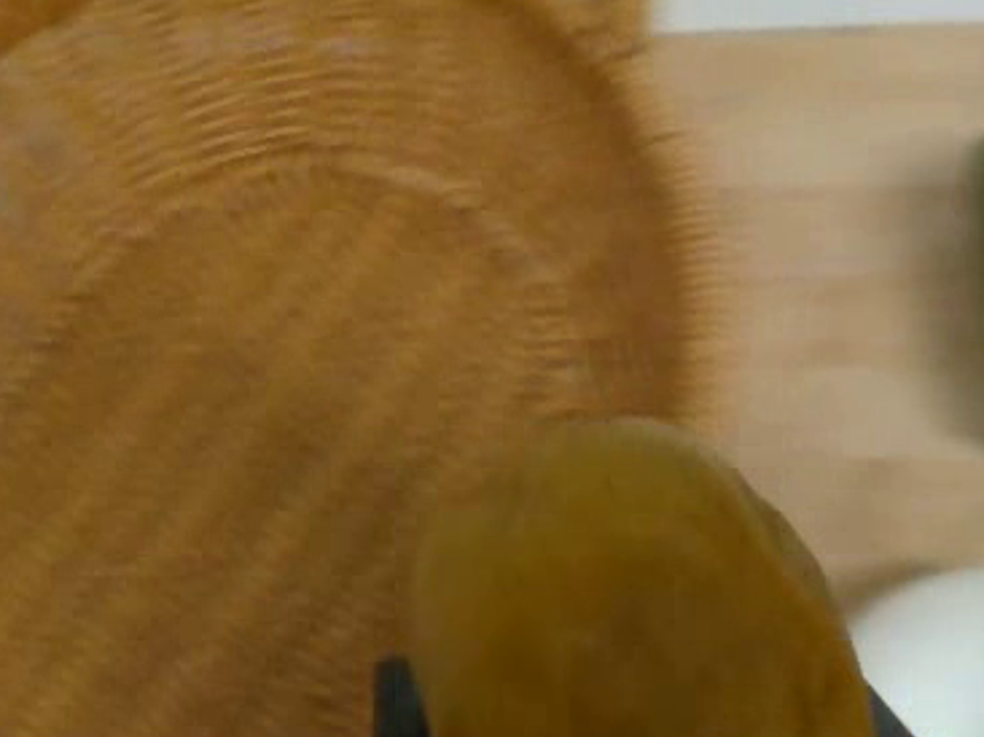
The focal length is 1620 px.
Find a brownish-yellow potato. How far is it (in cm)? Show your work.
Pixel: (635, 663)
Endpoints: (431, 726), (863, 693)
Span in pixels = √((863 - 431)² + (726 - 693)²) = 433 px
Real span ≈ 4.2 cm
Distance = focal length × real span / span in pixels = 1620 × 4.2 / 433 = 15.7 cm
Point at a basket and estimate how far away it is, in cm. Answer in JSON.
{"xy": [14, 507], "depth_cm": 47.8}
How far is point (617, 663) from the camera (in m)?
0.153
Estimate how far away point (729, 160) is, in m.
0.433
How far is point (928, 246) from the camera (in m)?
0.414
